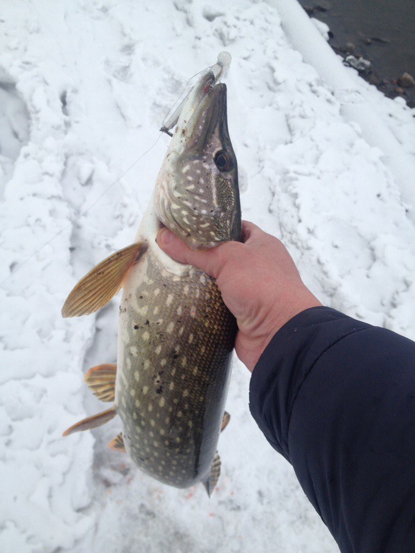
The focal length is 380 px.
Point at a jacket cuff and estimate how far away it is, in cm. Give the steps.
Location: (292, 367)
Edge pixels: (259, 426), (328, 307)
Size in pixels = √((328 - 259)² + (426 - 307)²) = 138 px
Physical size ≈ 12.0 cm
Depth = focal length · physical size / size in pixels = 380 · 12.0 / 138 = 33.0 cm
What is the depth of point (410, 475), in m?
0.243
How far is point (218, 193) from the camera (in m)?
0.419
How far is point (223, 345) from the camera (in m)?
0.421
